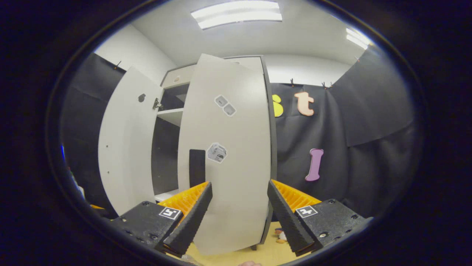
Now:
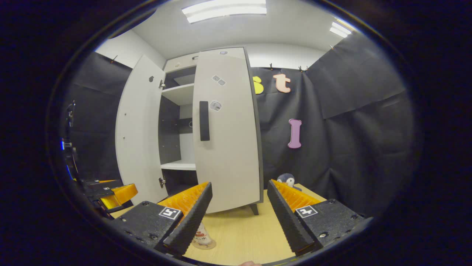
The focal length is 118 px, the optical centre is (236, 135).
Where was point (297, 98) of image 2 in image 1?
[320, 123]
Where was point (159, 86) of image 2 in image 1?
[154, 106]
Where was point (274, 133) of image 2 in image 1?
[291, 165]
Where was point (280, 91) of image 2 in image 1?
[302, 113]
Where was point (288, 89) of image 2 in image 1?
[311, 111]
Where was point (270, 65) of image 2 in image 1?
[291, 80]
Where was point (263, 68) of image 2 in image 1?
[283, 84]
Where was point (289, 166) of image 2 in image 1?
hidden
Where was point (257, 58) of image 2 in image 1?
[277, 72]
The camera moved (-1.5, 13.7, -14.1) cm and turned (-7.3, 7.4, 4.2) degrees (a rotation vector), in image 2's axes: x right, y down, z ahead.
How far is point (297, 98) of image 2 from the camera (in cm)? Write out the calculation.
Match in image 1: (320, 123)
Lens distortion: too large to triangulate
Depth ≈ 101.1 cm
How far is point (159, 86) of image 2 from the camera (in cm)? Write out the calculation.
Match in image 1: (154, 106)
Lens distortion: too large to triangulate
Depth ≈ 49.3 cm
